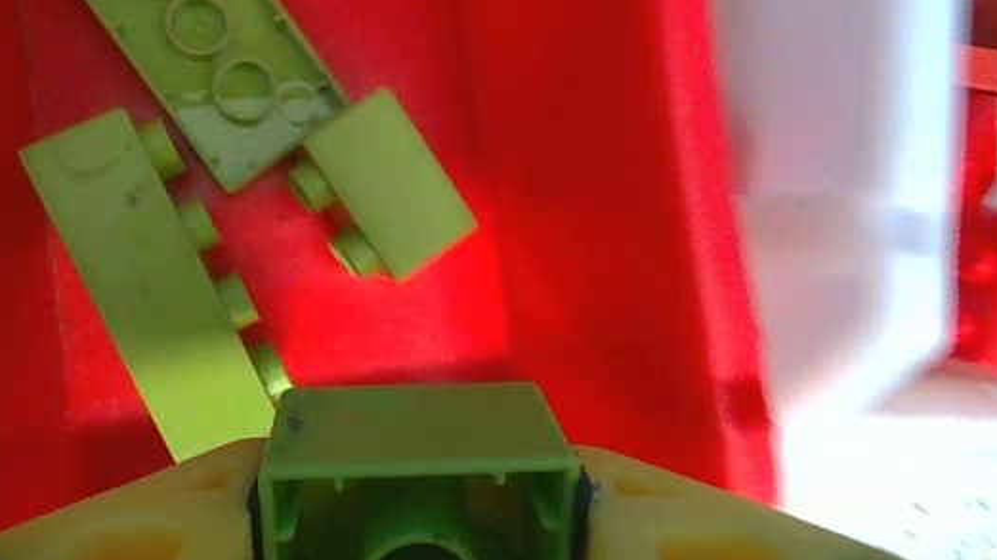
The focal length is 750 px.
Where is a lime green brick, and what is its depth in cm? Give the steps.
Location: (411, 471)
Edge pixels: (262, 527), (573, 527)
Span in pixels = 573 − 262 = 311 px
True span ≈ 3.1 cm
Distance from the camera = focal length × true span ÷ span in pixels = 750 × 3.1 ÷ 311 = 7.5 cm
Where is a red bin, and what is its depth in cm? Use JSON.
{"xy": [621, 136], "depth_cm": 11.7}
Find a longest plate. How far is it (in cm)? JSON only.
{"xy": [205, 44], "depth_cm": 15.1}
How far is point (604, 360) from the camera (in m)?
0.130
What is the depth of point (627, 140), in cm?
11.5
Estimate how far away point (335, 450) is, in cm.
7.7
